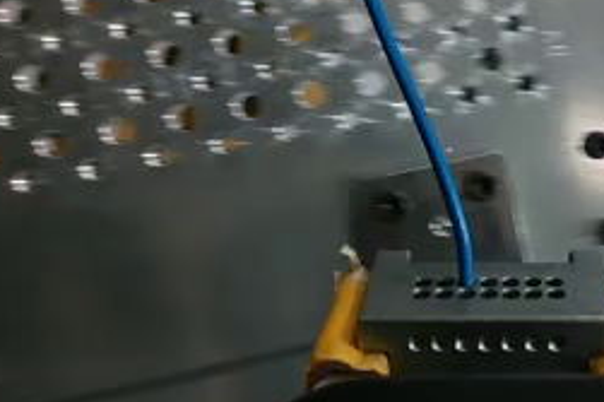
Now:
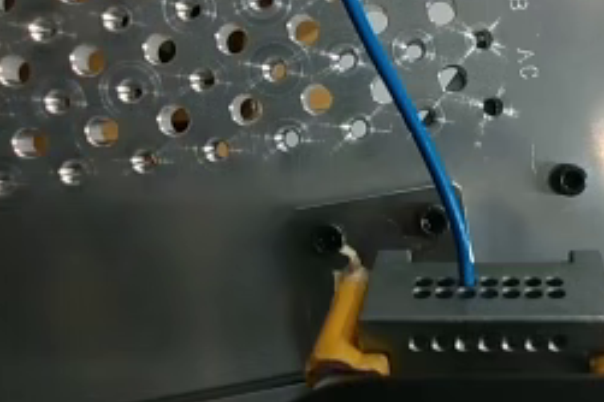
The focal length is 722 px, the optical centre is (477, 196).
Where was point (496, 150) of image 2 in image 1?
[532, 121]
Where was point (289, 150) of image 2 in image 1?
[347, 130]
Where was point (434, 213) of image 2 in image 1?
[487, 178]
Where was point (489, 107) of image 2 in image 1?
[524, 83]
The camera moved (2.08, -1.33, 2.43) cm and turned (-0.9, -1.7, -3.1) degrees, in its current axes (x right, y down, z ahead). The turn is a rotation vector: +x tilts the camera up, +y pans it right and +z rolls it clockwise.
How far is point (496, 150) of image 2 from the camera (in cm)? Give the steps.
In image 1: (532, 121)
Lens distortion: small
Without the rotation = (532, 121) rotated by (0.9, 1.7, 3.1) degrees = (558, 113)
Parallax in x = 558 - 496 = 62 px
Pixels from centre = 558 - 477 = 81 px
Depth = (focal length * move right - pixels from centre * move ahead) / parallax = (722 * 2.08 - 81 * 2.43) / 62 = (1501.76 - 196.83) / 62 = 1304.93 / 62 = 21.0 cm
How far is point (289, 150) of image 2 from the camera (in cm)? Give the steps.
In image 1: (347, 130)
Lens distortion: small
Without the rotation = (347, 130) rotated by (0.9, 1.7, 3.1) degrees = (373, 113)
Parallax in x = 373 - 289 = 84 px
Pixels from centre = 373 - 477 = -104 px
Depth = (focal length * move right - pixels from centre * move ahead) / parallax = (722 * 2.08 - (-104) * 2.43) / 84 = (1501.76 - (-252.72)) / 84 = 1754.48 / 84 = 20.9 cm
